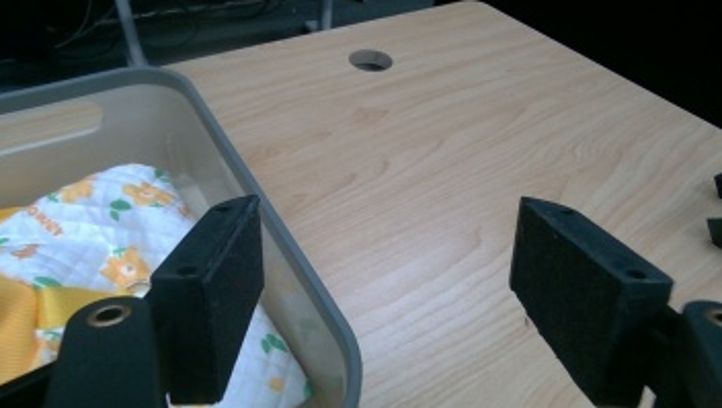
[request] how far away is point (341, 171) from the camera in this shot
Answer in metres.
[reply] Approx. 0.369 metres.
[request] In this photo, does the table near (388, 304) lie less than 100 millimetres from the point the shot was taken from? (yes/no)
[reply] No.
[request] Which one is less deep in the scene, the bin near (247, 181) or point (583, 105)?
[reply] The bin near (247, 181).
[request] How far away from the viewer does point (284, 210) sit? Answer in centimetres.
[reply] Approx. 33.3 centimetres.
